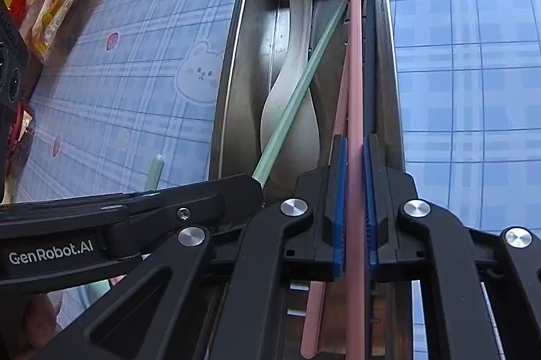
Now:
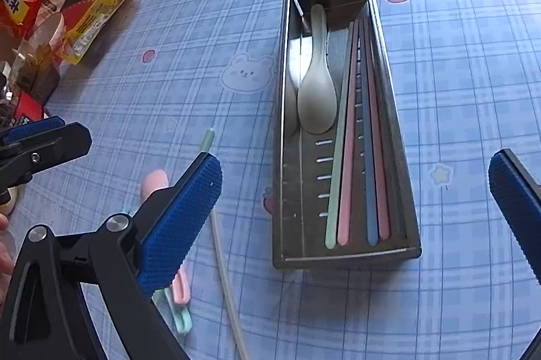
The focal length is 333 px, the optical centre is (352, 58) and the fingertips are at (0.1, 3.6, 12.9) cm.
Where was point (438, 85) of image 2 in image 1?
[489, 118]
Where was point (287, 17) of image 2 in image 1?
out of view
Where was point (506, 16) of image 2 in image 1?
out of view
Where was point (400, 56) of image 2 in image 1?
[427, 58]
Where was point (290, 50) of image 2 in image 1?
[257, 41]
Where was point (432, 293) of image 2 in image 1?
out of view
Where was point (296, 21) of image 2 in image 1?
out of view
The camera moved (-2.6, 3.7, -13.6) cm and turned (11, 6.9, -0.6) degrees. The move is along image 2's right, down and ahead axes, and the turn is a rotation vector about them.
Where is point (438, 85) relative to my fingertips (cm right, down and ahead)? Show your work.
Same point in image 1: (489, 118)
Lens distortion: large, but it mostly cancels out here
With the camera's turn undone = (489, 118) rotated by (-11, -6.9, 0.6) degrees = (449, 184)
Disparity in y = 184 - 85 = 99 px
Pixels from centre = 184 - 58 = 126 px
Depth = (focal length * move down - pixels from centre * move ahead) / disparity = (333 * 3.7 - 126 * (-13.6)) / 99 = (1232.1 - (-1713.6)) / 99 = 2945.7 / 99 = 29.8 cm
Right of the camera ~ 7.8 cm
Down from the camera ~ 2.5 cm
From the fingertips = (right, down, depth) - fingertips = (7.8, 2.5, 29.8) - (0.1, 3.6, 12.9) = (7.7, -1.1, 16.9) cm
Would the fingertips close on that exact spot? no
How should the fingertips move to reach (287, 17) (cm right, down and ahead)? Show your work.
Same point in image 1: out of view, so can't triangulate
Depth ~ 33.2 cm
Right of the camera ~ -6.7 cm
Down from the camera ~ -4.1 cm
From the fingertips = (right, down, depth) - fingertips = (-6.7, -4.1, 33.2) - (0.1, 3.6, 12.9) = (-6.8, -7.7, 20.3) cm
Would the fingertips close on that exact spot? no
